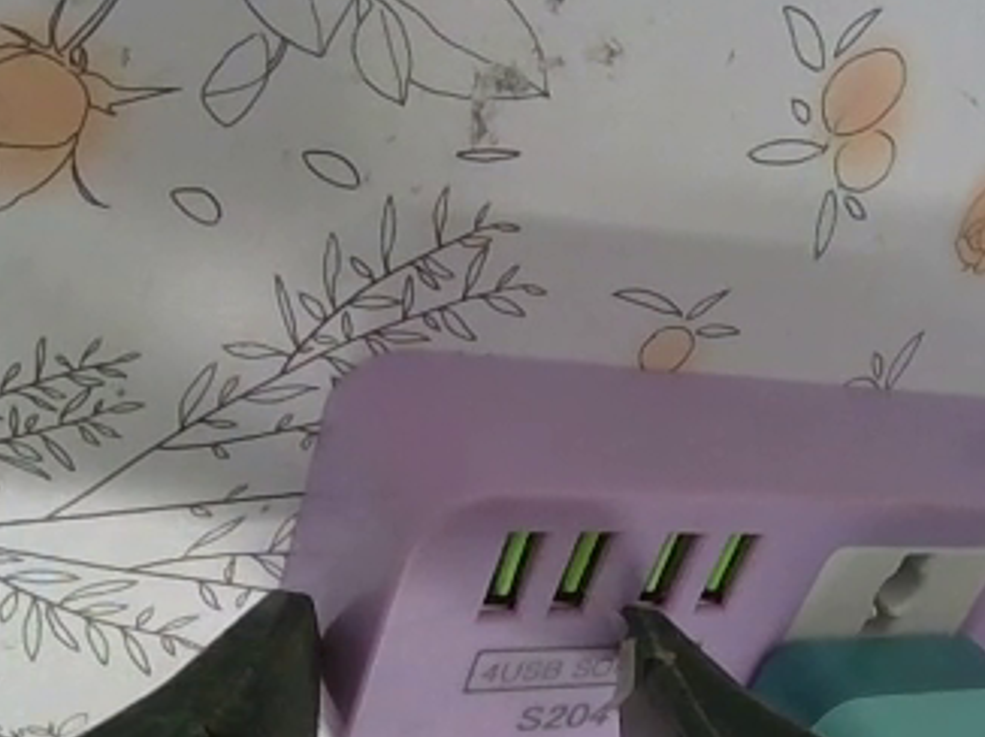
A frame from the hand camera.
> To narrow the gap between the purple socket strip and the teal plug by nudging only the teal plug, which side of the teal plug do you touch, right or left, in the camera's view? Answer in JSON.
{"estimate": "right"}
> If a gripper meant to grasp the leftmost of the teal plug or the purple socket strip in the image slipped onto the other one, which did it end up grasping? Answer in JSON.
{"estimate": "the teal plug"}
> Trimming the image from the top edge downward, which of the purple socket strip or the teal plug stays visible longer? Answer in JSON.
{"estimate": "the teal plug"}
